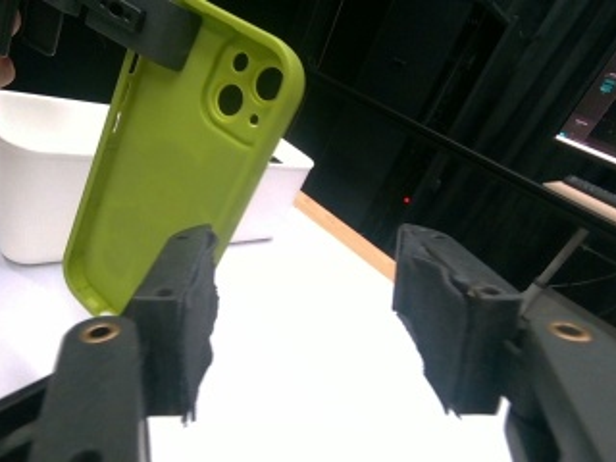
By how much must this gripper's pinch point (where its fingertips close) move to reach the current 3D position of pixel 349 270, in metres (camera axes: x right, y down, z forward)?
(0.047, 0.037, 0.358)

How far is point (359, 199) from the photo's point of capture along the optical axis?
1.634 meters

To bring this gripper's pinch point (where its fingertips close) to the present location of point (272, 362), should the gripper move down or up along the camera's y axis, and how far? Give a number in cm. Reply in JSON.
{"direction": "down", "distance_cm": 8.9}

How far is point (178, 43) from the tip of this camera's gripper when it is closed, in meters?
0.102

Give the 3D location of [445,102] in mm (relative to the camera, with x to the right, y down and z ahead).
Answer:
(483, -454, 1530)

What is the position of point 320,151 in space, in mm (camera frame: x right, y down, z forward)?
(45, -307, 1624)

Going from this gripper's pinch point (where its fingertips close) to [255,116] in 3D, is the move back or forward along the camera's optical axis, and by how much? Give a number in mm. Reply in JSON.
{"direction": "forward", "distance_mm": 40}

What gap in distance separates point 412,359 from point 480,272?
0.321 m

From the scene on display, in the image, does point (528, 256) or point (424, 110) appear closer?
point (424, 110)

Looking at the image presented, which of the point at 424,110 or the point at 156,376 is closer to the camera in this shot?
the point at 156,376

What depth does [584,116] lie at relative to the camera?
146.9 cm

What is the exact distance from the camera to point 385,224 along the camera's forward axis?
1707 millimetres

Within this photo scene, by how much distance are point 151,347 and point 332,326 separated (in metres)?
0.313

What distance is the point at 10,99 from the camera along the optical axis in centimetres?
28.7

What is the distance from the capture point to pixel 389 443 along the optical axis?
284 millimetres

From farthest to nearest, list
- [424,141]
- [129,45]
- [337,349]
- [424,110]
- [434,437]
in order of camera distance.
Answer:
[424,110]
[424,141]
[337,349]
[434,437]
[129,45]

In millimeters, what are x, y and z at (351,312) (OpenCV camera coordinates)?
(40, 77, 399)

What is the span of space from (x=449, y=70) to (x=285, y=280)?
138.0 centimetres

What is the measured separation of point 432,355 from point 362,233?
1.632 metres

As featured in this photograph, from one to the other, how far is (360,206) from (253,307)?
4.349 ft

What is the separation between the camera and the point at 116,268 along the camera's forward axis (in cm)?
19.1

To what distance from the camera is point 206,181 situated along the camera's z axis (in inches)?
6.31

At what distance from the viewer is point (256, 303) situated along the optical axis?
0.353 metres

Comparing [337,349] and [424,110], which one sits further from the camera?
[424,110]

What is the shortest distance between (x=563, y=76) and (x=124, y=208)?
2.028 meters

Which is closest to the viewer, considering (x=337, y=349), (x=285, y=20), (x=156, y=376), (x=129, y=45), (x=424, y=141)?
(x=156, y=376)

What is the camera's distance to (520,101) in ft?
6.131
